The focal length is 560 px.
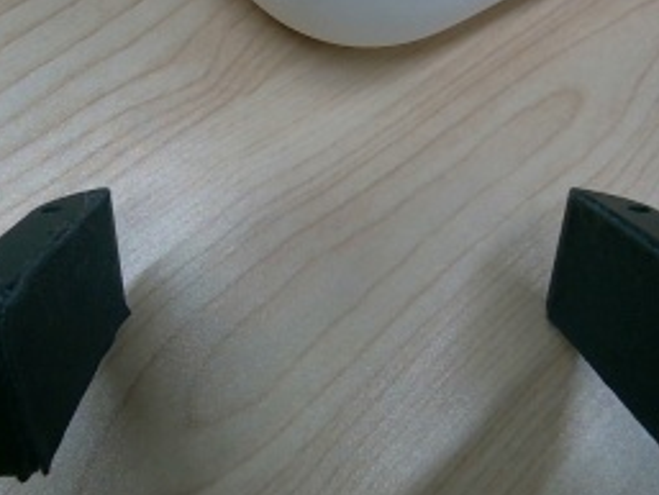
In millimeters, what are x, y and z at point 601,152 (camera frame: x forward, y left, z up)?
(122, -58, 20)

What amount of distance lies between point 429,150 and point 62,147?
0.078 m

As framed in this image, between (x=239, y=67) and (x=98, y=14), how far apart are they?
38 millimetres

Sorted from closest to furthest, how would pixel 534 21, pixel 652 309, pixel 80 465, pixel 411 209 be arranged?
1. pixel 652 309
2. pixel 80 465
3. pixel 411 209
4. pixel 534 21

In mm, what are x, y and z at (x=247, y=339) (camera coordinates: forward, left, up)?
(101, 15, -17)

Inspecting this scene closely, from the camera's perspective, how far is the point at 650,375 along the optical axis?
0.069 m

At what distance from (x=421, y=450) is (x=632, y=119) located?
0.087 metres

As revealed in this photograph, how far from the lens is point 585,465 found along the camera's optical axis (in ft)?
0.316

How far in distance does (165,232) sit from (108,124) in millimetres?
29

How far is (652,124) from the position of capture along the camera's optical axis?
0.126m

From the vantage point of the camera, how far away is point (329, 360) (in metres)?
0.101

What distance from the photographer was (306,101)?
4.85 inches

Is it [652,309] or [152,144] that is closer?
[652,309]

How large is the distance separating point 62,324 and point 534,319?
0.081 metres

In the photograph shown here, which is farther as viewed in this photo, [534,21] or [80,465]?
[534,21]

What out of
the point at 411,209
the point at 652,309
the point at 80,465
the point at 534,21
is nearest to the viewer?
the point at 652,309

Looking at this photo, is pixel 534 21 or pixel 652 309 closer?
pixel 652 309

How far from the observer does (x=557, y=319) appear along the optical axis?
4.11 inches

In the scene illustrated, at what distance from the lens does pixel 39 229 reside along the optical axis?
7.7 cm

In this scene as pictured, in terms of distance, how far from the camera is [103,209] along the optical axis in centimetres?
8.7

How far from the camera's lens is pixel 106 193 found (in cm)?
9.0

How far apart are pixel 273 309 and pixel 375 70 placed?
6.1 cm

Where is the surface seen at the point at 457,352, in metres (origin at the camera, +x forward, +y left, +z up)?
(0.103, -0.023, -0.019)
